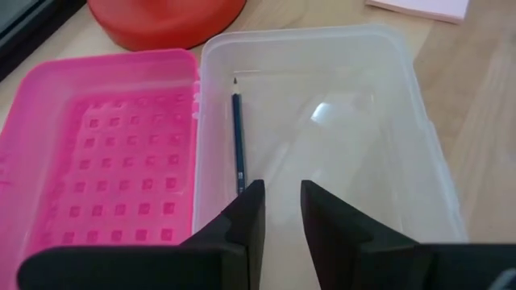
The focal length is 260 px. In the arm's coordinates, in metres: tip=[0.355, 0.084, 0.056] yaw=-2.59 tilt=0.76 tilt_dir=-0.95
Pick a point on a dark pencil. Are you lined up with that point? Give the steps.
Dark pencil: at (235, 97)
Spot straight below the gripper: (282, 215)
Error right in the image: about -0.032 m
Error up in the image: about 0.084 m
Image right, in the arm's axes = (cos(yaw), sin(yaw)) = (cos(-2.59), sin(-2.59)) = (-0.852, -0.524)
Image up, in the arm's axes = (-sin(yaw), cos(yaw)) = (0.524, -0.852)
Move = error right * image right + error up * image up = -0.032 * (-0.852, -0.524) + 0.084 * (0.524, -0.852) = (0.071, -0.055) m
Target = tip + move = (0.355, 0.084) + (0.071, -0.055) = (0.426, 0.029) m
Distance to move = sqrt(0.071^2 + (-0.055)^2) = 0.090 m
Lined up (within 0.02 m)? 0.090 >= 0.02, so no
